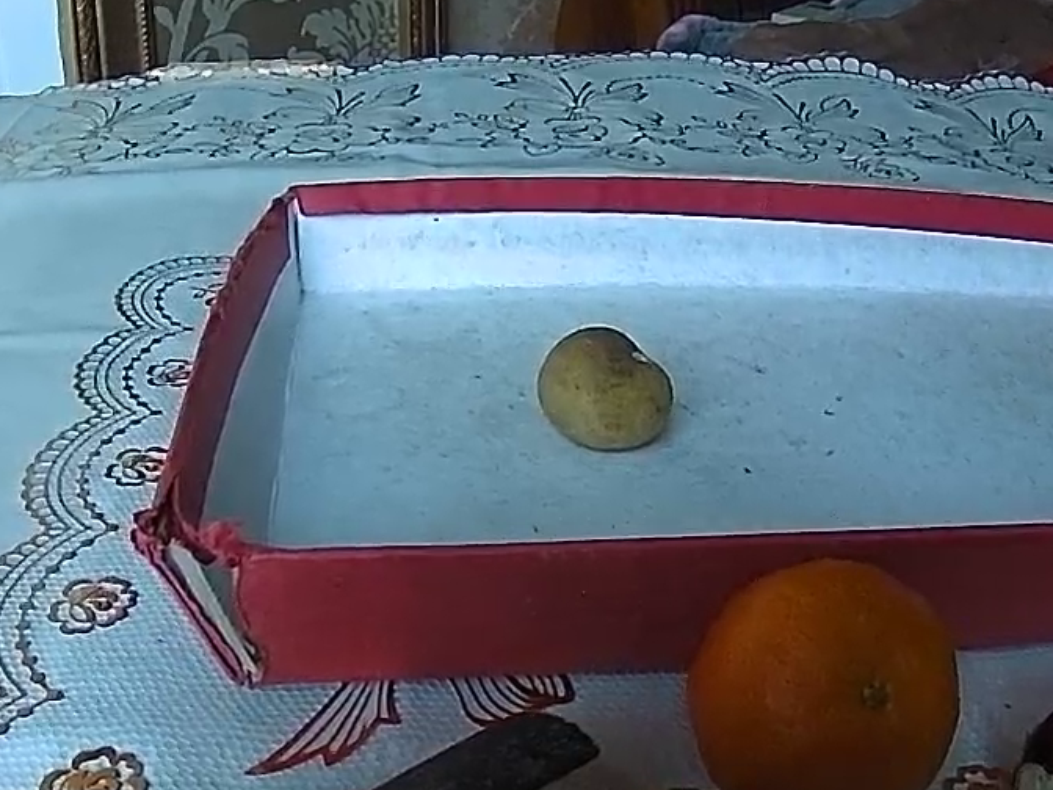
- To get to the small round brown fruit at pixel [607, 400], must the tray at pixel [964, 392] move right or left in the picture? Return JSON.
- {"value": "left"}
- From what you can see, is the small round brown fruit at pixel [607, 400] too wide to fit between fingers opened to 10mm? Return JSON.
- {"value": true}
